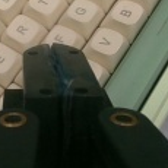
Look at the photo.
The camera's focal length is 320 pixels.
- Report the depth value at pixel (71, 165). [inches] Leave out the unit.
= 3.5
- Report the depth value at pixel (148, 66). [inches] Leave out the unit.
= 5.8
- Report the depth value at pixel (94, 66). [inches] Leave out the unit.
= 5.7
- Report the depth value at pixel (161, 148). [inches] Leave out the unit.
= 2.8
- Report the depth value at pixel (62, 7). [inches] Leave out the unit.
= 6.3
